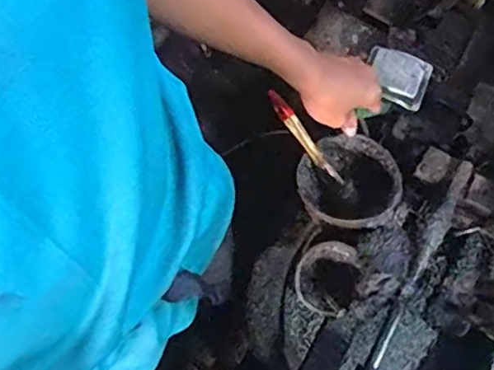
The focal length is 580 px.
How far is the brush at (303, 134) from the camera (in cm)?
72.9
